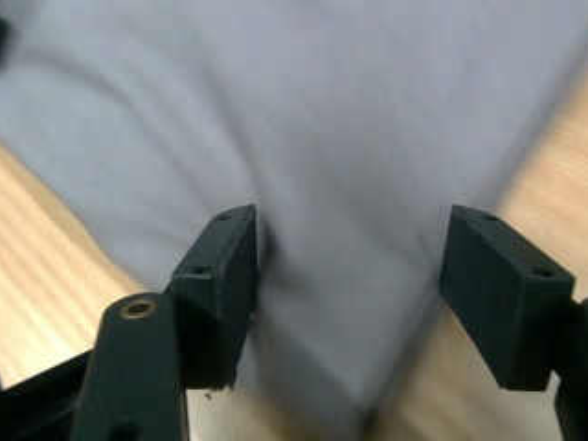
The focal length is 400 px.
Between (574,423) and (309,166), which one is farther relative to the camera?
(309,166)

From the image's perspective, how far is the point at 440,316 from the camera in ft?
0.295

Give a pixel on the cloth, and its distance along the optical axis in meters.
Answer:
(291,111), 0.131 meters

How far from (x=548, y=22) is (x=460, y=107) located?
0.059 metres

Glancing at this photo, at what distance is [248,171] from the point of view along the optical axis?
118 mm

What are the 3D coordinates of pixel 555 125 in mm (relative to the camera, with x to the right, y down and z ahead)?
(89, -32, 131)

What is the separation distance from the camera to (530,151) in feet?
0.412

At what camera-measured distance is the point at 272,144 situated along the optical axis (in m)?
0.122

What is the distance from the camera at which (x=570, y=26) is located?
0.463ft

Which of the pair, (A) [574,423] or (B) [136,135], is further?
(B) [136,135]

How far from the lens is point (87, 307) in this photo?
0.117 meters

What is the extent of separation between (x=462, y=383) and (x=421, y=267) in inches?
1.22

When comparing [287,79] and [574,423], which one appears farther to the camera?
[287,79]

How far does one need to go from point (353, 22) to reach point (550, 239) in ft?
0.334

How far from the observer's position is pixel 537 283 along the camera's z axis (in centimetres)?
6.3

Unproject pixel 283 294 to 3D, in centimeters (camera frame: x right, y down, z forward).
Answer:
(-0.2, 1.8, 9.6)

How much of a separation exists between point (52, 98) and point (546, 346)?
0.555ft

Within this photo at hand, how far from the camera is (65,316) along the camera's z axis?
0.117m
